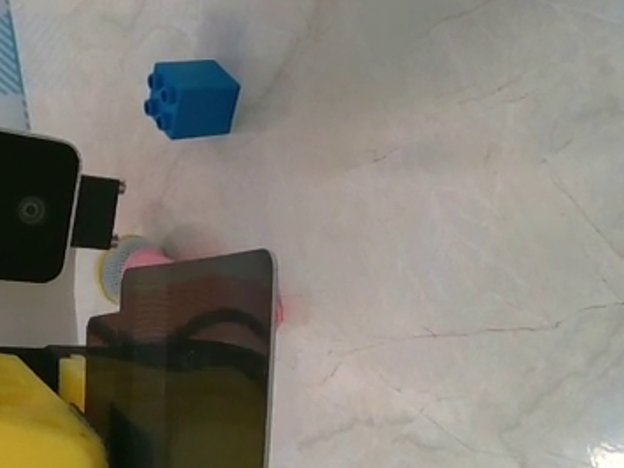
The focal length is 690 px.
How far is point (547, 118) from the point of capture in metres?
0.246

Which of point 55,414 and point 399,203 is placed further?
point 399,203

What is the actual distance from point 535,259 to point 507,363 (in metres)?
0.045

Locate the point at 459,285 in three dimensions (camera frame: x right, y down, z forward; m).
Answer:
(0.059, 0.021, 0.289)

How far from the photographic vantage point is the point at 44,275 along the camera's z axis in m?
0.190

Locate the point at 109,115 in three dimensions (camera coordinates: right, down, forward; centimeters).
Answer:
(-16.0, -9.4, 53.5)

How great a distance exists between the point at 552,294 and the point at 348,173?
11.2cm

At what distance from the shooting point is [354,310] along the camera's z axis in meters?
0.343

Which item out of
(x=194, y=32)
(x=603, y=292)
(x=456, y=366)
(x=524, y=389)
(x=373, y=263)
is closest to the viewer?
(x=603, y=292)

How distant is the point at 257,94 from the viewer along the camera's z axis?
0.374 metres

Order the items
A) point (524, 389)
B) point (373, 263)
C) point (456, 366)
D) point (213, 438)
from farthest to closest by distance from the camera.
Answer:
1. point (373, 263)
2. point (456, 366)
3. point (524, 389)
4. point (213, 438)

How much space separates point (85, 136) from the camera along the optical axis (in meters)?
0.585

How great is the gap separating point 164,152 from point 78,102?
0.159 m

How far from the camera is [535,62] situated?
0.246m

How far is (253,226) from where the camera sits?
400 millimetres

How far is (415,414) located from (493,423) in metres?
0.044

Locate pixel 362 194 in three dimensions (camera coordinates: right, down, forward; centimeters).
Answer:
(2.3, -1.8, 32.4)

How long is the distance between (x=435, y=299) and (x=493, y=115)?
8.2 cm

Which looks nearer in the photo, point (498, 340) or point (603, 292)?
point (603, 292)

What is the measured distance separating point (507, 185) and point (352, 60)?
0.312ft

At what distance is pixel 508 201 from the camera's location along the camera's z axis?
0.263m

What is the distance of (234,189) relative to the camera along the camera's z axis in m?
0.409

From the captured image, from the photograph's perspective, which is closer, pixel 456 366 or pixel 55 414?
pixel 55 414
